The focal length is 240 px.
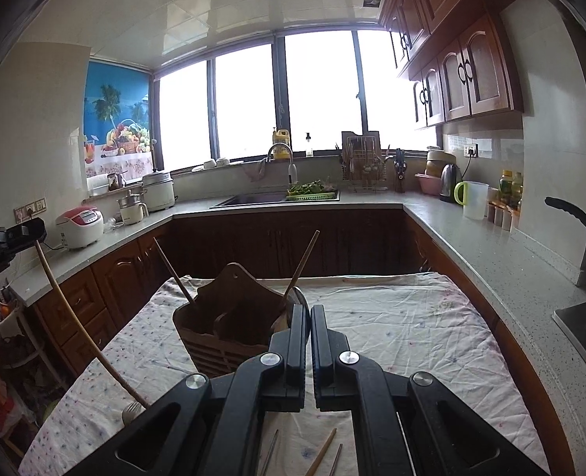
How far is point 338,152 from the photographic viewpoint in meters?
1.855

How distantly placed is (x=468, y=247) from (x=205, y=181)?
1.973m

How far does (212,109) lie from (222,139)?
32.2 cm

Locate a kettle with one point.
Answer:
(451, 184)

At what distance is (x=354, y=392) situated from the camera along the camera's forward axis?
0.209ft

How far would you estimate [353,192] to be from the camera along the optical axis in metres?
1.569

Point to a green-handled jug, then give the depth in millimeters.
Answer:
(472, 202), 835 millimeters

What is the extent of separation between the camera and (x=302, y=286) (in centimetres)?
58.0

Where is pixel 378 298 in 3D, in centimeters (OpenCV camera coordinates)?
(19.0, 13.5, 50.7)

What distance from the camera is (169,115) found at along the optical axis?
6.603 feet

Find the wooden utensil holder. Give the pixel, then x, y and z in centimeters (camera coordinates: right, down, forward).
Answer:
(229, 324), at (-8.0, 10.6, 28.1)

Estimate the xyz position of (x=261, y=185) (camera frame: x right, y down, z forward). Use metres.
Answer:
(-0.251, -0.413, 1.862)

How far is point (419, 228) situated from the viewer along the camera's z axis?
2.987 feet

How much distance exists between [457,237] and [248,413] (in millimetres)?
835

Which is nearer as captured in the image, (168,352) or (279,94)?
(168,352)

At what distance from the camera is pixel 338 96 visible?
1730 millimetres

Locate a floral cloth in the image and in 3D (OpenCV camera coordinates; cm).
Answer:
(397, 324), at (20.1, 16.6, 41.5)

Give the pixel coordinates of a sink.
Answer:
(256, 199)

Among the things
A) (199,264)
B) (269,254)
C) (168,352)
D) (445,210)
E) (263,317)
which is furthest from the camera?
(199,264)

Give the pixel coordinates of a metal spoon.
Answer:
(300,299)

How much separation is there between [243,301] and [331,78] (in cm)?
202.0

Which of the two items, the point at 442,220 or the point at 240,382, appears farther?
the point at 442,220

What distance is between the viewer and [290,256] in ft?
4.681
